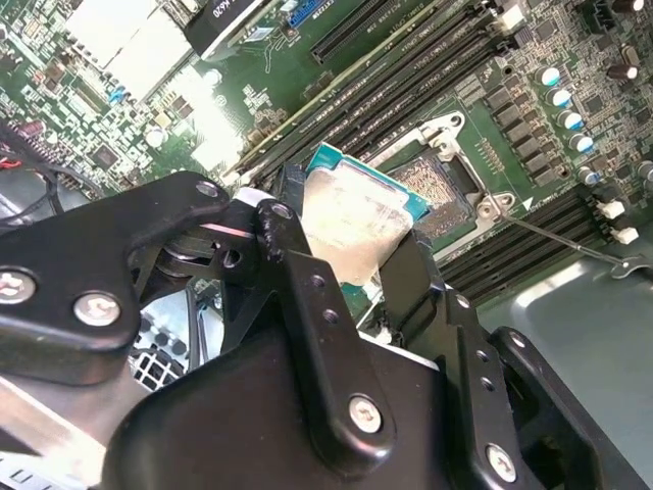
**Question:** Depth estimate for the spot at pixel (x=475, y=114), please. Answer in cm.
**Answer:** 20.5 centimetres

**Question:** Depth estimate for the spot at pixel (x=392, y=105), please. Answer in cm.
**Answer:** 20.1 centimetres

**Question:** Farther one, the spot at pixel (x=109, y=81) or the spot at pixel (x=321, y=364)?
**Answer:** the spot at pixel (x=109, y=81)

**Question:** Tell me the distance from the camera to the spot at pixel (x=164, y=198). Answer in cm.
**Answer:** 9.2 centimetres

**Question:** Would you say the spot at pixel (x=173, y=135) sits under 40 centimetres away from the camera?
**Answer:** yes

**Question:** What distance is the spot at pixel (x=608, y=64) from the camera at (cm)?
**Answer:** 19.1 centimetres

